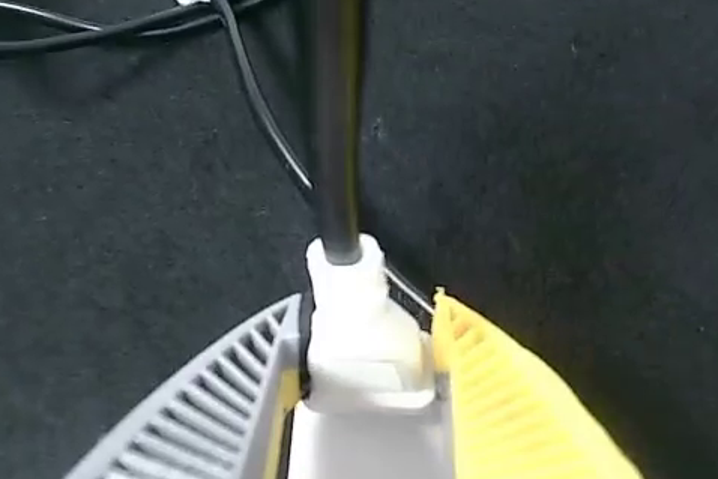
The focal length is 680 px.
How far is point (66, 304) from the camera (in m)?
0.168
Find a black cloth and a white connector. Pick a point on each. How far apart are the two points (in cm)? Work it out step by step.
Black cloth: pixel (612, 119), depth ≈ 17.5 cm
White connector: pixel (368, 356), depth ≈ 11.4 cm
Difference across the image ≈ 7.9 cm
Depth difference = 17.5 - 11.4 = 6.1 cm
Distance = √(difference across the image² + depth difference²) = √(7.9² + 6.1²) = 10.0 cm
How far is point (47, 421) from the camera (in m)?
0.154
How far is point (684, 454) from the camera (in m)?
0.136
